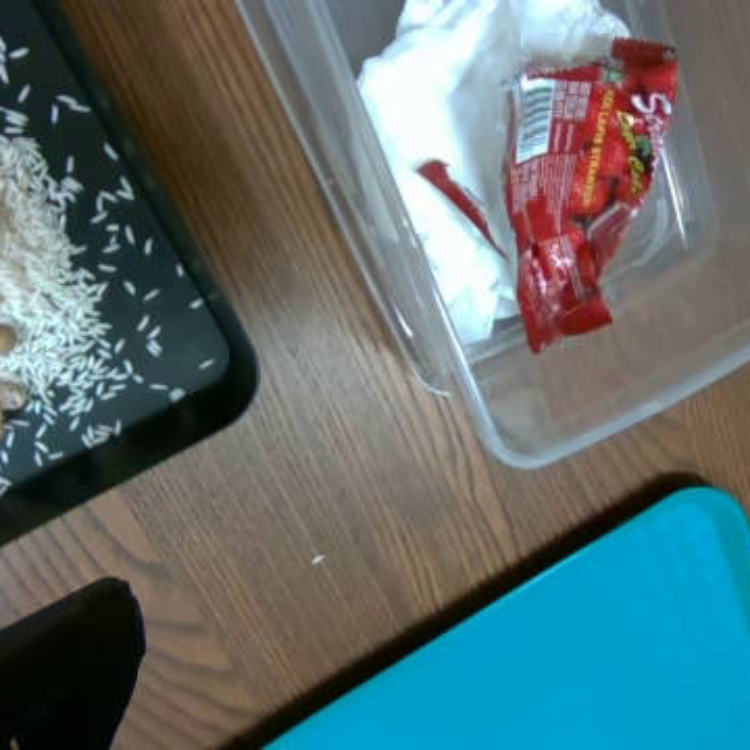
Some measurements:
Is a finger opening of 100 mm wide enough for the small red snack wrapper at pixel (590, 111)?
yes
Keeping the camera still, which direction would the small red snack wrapper at pixel (590, 111) have to move to be centred left-to-right in the image? Answer left or right.
left
